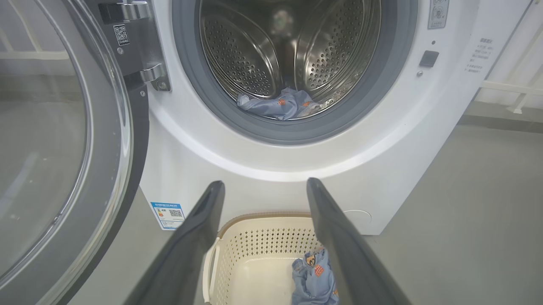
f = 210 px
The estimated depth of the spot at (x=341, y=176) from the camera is 405 millimeters.
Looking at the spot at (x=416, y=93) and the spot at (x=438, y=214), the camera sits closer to the spot at (x=416, y=93).
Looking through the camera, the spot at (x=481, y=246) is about 536 millimeters away.
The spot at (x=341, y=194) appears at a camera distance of 438 millimeters.
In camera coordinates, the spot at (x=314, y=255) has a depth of 423 millimeters.
